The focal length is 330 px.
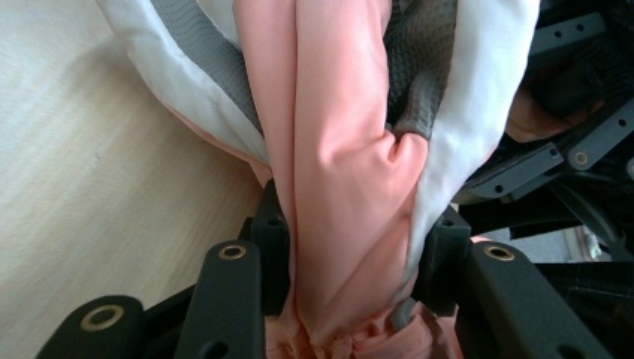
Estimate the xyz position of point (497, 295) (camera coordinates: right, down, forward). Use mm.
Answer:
(33, 21, 58)

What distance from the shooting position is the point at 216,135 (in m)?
0.086

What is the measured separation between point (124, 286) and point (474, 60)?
4.50 inches

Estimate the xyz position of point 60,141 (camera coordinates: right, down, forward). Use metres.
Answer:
(-0.081, -0.012, 0.101)

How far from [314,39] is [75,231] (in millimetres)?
90

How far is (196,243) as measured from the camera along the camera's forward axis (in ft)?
0.387

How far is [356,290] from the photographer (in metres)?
0.078

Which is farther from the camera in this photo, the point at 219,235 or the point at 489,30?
the point at 219,235

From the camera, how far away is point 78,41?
0.113 meters

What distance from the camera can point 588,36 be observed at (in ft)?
0.457

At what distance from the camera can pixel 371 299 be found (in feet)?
0.257

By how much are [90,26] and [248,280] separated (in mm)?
116

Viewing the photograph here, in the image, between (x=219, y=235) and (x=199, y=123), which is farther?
(x=219, y=235)

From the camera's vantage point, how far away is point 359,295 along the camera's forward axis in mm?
78

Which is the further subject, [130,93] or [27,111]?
[130,93]

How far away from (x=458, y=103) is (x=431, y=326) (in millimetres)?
56

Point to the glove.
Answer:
[344, 150]

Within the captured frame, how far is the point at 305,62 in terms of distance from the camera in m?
0.069
